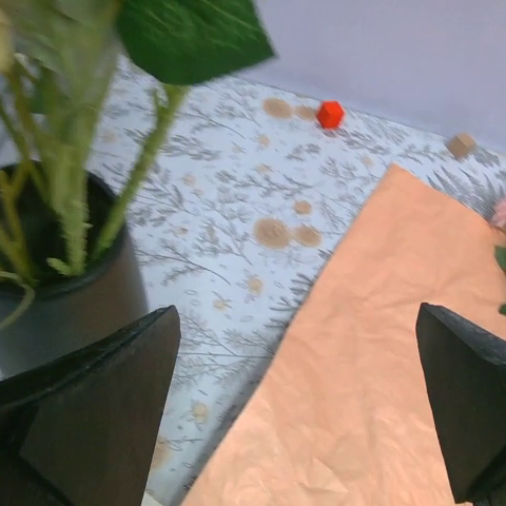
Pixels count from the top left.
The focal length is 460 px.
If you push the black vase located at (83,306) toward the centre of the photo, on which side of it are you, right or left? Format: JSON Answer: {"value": "left"}
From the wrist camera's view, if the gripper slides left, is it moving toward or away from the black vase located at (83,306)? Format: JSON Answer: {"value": "toward"}
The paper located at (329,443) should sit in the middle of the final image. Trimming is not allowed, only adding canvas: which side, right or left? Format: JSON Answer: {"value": "right"}
